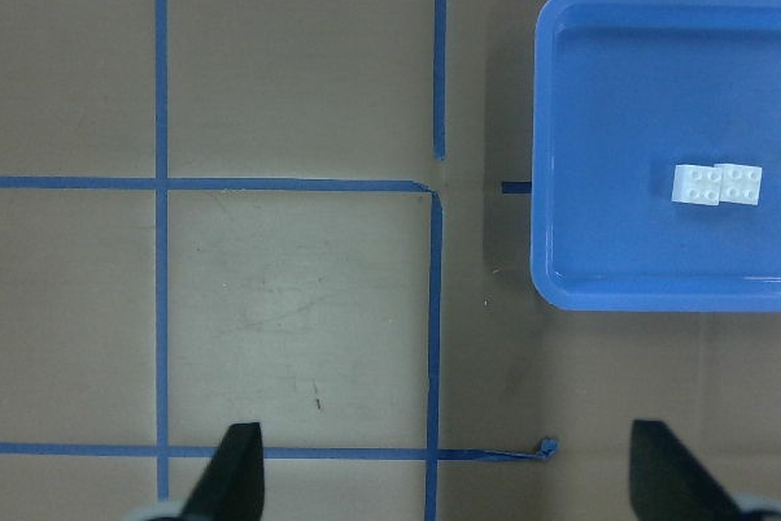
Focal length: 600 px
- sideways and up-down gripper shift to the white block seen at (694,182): 230 mm right and 42 mm up
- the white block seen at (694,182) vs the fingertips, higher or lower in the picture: higher
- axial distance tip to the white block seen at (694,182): 353 mm
